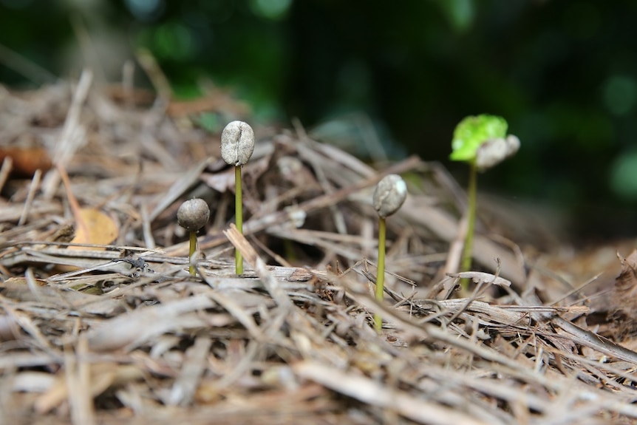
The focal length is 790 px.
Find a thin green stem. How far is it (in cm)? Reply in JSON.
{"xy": [470, 221], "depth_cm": 22.2}
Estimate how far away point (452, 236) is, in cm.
24.6
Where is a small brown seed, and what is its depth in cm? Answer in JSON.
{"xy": [237, 143], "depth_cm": 18.5}
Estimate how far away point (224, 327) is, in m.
0.17
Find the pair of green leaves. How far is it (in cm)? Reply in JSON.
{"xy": [479, 137], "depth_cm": 22.4}
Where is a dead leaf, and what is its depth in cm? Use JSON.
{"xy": [94, 228], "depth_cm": 21.1}
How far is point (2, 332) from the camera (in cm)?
16.2
